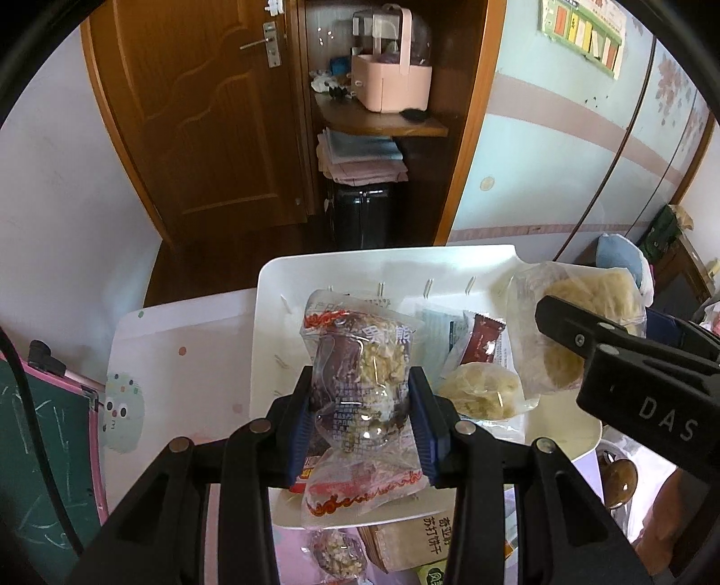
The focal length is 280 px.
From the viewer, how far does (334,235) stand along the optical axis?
3.548ft

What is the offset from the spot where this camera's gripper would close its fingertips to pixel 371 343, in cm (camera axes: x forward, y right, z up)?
(-2.9, 0.5, 2.1)

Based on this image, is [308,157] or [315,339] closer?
[315,339]

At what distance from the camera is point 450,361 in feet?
0.887

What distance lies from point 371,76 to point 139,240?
122.2 centimetres

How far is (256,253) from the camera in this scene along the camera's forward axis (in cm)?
125.1

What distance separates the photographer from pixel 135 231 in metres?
0.968

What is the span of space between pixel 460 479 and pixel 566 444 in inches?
9.98

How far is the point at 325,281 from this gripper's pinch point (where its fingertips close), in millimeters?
183

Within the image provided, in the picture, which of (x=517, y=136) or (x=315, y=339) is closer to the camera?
(x=315, y=339)

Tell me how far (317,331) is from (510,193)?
877mm

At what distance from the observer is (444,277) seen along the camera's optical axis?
31.6 centimetres

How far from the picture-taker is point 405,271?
0.299 meters

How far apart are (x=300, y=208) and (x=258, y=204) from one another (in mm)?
211

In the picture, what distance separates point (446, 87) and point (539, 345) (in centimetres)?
67.5

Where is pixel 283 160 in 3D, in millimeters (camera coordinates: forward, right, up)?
(1052, -322, 624)

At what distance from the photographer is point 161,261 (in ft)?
3.873

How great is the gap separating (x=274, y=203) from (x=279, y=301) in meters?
1.093

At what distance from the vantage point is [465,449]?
69 mm

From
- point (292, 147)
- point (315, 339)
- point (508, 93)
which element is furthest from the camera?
point (292, 147)

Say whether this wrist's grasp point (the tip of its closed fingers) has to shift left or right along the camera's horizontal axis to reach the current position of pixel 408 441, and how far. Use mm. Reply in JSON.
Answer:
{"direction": "right", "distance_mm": 23}

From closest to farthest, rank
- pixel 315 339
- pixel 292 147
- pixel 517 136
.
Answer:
pixel 315 339, pixel 517 136, pixel 292 147

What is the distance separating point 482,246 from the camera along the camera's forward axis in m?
0.280

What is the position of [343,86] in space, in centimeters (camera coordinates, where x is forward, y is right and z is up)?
(69.1, -4.9, 70.8)

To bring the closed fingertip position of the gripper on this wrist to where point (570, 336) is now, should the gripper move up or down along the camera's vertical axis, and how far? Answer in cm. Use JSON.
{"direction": "up", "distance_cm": 2.2}

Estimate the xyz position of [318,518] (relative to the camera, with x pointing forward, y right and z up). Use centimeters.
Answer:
(14.9, -2.8, -14.8)

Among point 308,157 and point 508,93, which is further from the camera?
point 308,157
